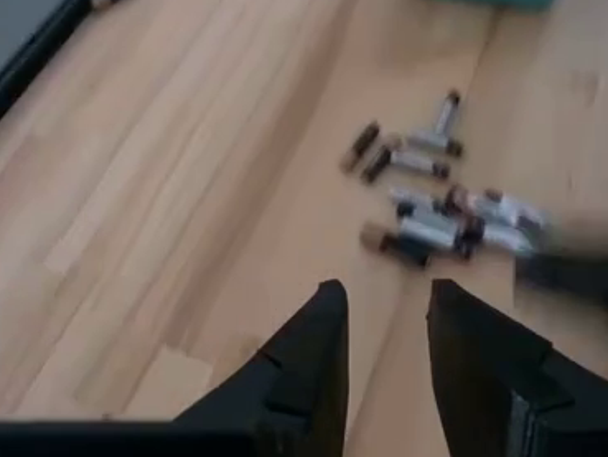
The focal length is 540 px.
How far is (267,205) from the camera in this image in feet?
1.290

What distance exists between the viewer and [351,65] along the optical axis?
1.470 ft

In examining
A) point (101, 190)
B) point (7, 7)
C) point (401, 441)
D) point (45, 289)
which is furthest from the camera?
point (7, 7)

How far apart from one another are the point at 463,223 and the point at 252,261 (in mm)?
146

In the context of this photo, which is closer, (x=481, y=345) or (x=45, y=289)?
(x=481, y=345)

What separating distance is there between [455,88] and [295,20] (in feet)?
0.547

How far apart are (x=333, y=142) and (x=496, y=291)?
0.165 metres

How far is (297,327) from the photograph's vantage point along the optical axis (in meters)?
0.084

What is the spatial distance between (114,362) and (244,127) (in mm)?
201

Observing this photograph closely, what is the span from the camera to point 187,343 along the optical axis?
1.153 feet

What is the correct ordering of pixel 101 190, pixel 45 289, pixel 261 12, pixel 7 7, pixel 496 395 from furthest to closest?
1. pixel 7 7
2. pixel 261 12
3. pixel 101 190
4. pixel 45 289
5. pixel 496 395

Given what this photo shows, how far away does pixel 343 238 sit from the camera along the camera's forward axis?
1.213ft

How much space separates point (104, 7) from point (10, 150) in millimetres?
182

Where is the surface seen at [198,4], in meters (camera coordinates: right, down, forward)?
(-0.103, -0.220, 0.523)

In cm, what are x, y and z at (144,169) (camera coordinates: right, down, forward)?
(-12.7, -4.7, 43.0)

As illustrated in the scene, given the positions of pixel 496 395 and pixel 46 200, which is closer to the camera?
pixel 496 395

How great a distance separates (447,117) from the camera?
396 millimetres

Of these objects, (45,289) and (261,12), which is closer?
(45,289)

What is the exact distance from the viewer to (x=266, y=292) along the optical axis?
0.360 m

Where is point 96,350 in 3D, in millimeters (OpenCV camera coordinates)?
(-137, 80, 360)

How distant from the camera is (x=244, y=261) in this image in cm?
37.4

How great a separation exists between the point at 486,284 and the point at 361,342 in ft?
0.289

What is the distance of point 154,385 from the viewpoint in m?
0.341
